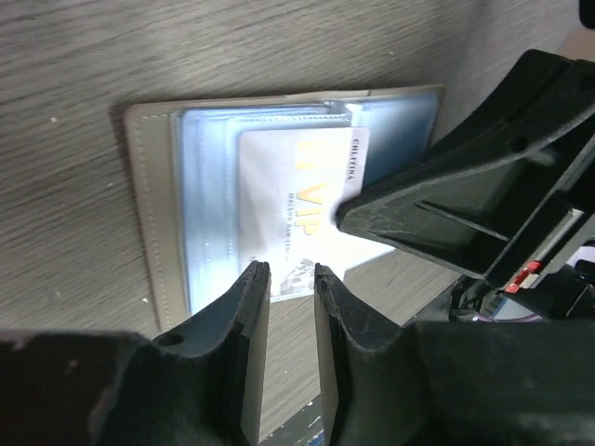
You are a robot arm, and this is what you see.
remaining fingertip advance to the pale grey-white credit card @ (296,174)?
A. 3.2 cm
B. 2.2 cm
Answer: A
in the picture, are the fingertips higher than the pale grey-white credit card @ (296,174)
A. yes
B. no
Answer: B
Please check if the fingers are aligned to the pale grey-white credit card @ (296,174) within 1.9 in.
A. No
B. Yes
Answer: B
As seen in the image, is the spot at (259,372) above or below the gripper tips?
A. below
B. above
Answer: A
